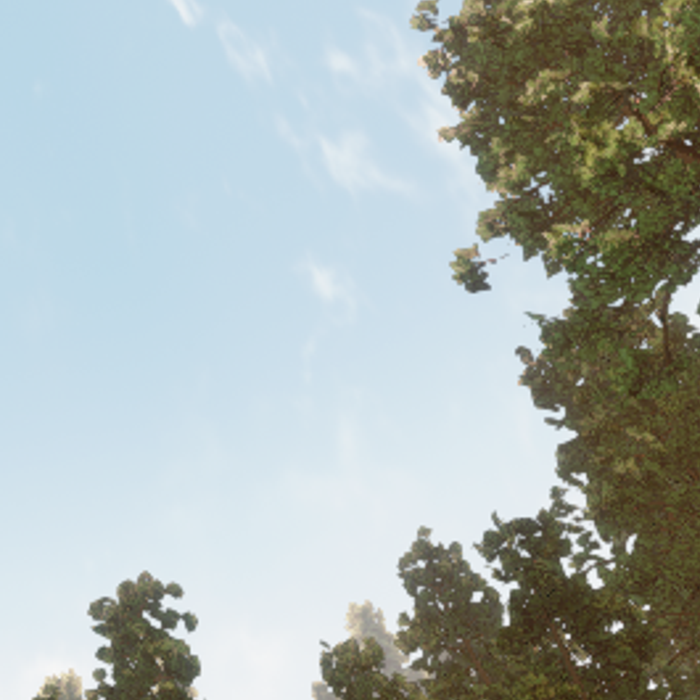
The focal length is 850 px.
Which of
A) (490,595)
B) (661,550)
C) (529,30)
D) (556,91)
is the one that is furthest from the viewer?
(490,595)

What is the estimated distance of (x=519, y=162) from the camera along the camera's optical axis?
42.5 metres

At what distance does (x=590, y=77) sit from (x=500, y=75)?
23.9ft

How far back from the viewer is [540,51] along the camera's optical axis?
1817 inches

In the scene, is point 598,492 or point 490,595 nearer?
point 598,492

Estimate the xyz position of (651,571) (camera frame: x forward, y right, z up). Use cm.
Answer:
(4336, 1425, -1112)

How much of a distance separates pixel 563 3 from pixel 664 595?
29.6 m

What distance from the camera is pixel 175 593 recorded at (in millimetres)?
50102

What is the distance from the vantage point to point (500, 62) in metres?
48.4

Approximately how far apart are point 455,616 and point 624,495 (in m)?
13.7

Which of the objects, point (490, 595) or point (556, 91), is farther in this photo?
point (490, 595)

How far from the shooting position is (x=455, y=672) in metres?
48.6

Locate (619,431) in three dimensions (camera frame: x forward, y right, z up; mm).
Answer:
(46354, 13333, -4582)

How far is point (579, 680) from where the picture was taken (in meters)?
37.8

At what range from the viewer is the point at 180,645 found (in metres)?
45.5

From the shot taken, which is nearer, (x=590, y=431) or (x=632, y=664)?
(x=632, y=664)

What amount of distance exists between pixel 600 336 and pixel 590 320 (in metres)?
0.85

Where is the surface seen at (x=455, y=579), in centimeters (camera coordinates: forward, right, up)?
(5387, 635, -1475)

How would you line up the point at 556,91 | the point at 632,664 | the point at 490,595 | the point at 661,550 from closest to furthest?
the point at 632,664 → the point at 556,91 → the point at 661,550 → the point at 490,595

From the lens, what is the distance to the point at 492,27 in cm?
4905

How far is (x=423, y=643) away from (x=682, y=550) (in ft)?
50.5

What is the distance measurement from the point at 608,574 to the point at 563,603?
5.38 m

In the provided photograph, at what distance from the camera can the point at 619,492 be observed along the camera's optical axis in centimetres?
4382
